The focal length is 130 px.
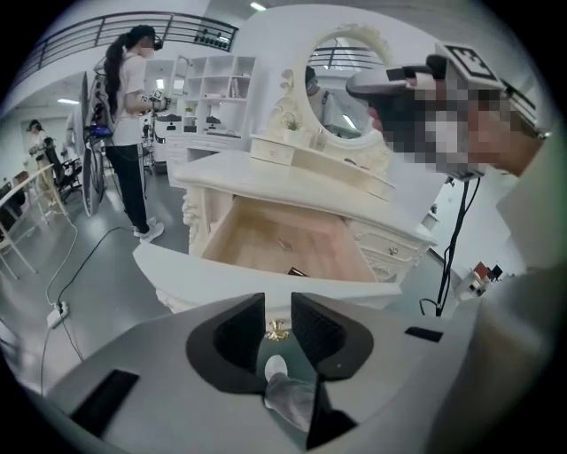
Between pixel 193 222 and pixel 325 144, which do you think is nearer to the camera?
pixel 193 222

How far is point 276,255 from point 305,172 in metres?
0.375

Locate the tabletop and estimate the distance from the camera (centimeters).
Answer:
(292,186), 33.7 centimeters

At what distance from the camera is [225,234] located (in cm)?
27.3

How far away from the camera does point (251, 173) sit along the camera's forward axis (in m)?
0.344

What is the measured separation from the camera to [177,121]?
1542 millimetres

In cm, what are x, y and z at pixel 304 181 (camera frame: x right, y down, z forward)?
(7.3, -14.4, 40.8)

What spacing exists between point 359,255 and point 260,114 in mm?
2081

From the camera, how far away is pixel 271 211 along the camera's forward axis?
1.287 feet

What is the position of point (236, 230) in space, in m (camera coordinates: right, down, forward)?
(-0.115, 0.011, 0.338)

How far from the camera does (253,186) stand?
27.4 centimetres

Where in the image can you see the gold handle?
[277, 332]

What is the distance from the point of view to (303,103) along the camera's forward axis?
44.8 centimetres

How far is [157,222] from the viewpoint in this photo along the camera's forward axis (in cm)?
107.1

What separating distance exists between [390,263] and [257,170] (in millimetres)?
577

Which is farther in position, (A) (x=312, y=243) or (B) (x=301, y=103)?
(B) (x=301, y=103)

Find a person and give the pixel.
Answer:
(133,97)

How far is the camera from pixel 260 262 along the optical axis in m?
0.283

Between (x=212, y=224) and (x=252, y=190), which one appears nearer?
(x=252, y=190)

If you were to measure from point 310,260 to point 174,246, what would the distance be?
1155mm
